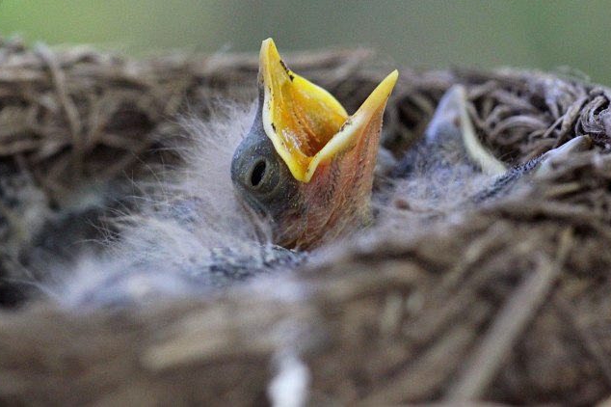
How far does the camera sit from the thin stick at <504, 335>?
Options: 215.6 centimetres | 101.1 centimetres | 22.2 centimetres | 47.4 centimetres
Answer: 22.2 centimetres
